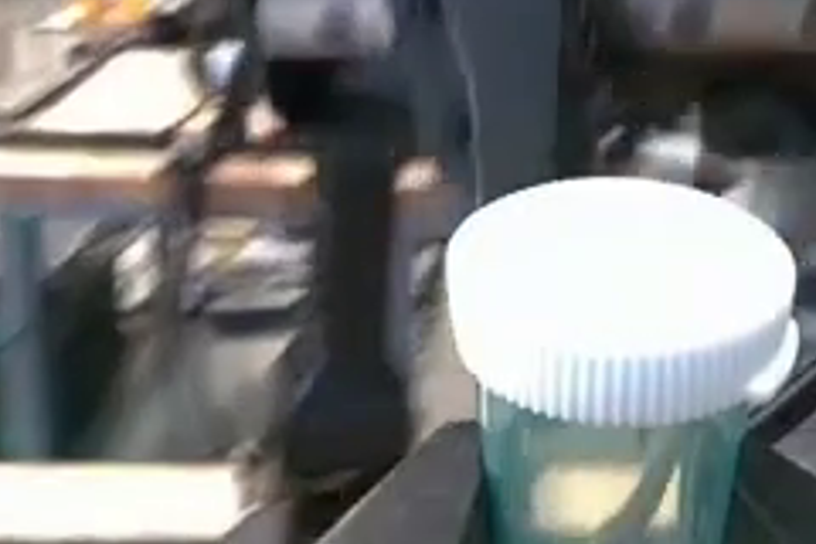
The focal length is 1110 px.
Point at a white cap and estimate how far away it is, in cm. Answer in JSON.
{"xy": [620, 277], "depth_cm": 9.0}
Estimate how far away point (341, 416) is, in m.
0.62
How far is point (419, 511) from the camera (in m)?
0.08
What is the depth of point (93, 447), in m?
2.14
